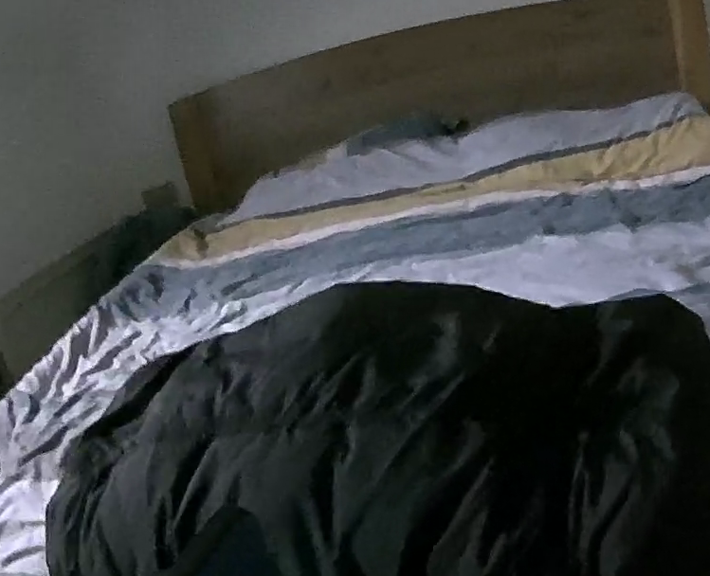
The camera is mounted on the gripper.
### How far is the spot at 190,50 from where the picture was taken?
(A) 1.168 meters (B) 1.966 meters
B

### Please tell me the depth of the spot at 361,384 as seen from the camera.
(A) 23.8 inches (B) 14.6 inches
B

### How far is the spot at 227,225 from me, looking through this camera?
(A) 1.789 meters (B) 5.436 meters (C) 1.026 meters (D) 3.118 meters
A

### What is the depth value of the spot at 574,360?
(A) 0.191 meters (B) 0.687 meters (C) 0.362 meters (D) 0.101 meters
C

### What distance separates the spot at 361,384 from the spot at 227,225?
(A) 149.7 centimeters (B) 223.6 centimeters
A

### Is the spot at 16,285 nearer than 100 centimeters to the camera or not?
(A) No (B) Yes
A

